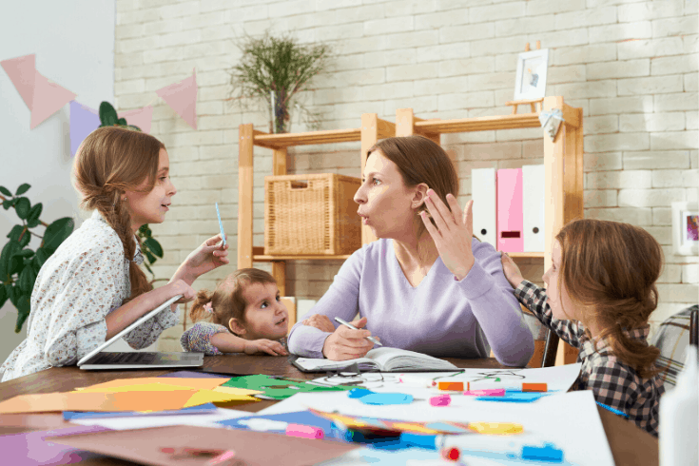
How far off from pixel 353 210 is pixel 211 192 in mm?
968

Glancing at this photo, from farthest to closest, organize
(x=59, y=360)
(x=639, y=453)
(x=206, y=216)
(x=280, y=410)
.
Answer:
(x=206, y=216)
(x=59, y=360)
(x=280, y=410)
(x=639, y=453)

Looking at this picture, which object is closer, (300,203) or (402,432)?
(402,432)

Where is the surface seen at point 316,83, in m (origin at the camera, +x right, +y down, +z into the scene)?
(-0.18, -0.80, 3.17)

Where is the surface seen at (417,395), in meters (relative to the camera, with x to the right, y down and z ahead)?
(0.09, 0.22, 0.82)

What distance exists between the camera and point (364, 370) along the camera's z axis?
1.04 meters

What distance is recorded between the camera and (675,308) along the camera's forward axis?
8.23ft

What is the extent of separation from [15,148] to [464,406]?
299 centimetres

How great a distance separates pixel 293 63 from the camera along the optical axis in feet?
9.93

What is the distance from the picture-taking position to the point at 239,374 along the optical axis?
1028mm

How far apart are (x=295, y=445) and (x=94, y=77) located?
349 centimetres

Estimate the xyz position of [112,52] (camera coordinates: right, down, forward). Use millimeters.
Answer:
(-1450, -1104, 3654)

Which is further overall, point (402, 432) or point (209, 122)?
point (209, 122)

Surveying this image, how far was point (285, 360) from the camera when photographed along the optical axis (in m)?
1.23

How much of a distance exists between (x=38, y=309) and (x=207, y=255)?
43cm

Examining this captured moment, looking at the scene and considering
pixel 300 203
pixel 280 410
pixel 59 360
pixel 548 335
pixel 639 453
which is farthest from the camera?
pixel 300 203

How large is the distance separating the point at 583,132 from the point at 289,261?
1.58m

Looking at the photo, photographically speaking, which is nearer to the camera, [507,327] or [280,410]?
[280,410]

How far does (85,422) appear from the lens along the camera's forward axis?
0.68 meters

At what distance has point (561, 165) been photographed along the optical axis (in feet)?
7.89

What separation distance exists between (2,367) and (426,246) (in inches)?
39.9

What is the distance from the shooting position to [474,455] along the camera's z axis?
55cm

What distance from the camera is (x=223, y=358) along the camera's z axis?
1270 millimetres
